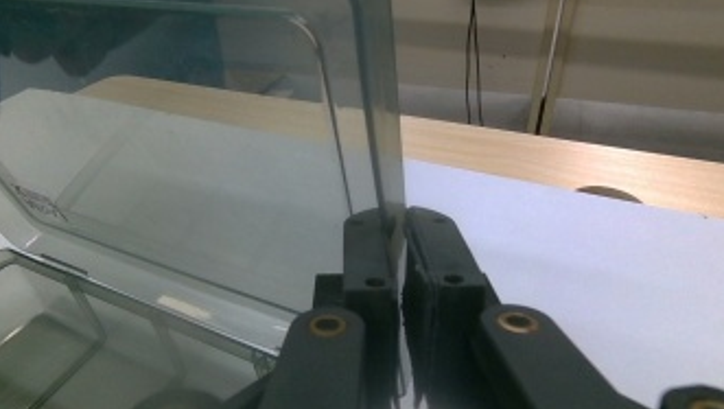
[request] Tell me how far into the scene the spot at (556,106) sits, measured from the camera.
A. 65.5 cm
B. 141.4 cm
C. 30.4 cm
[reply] B
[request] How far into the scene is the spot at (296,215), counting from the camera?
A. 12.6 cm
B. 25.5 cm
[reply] A
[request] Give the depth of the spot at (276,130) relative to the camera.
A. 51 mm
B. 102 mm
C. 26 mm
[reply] B
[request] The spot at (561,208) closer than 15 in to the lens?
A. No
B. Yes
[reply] B
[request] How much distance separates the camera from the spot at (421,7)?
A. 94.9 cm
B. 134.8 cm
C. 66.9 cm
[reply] B
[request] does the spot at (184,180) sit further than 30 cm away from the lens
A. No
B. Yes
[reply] A
